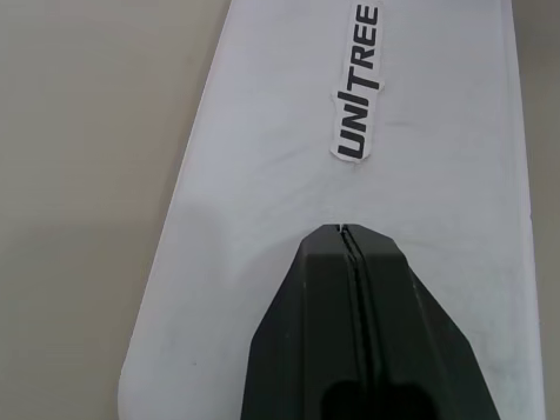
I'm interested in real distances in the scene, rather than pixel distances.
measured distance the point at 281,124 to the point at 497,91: 55 mm.
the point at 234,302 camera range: 94 mm.
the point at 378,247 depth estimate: 83 mm.
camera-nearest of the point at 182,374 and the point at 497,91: The point at 182,374.
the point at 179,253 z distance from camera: 100 mm.
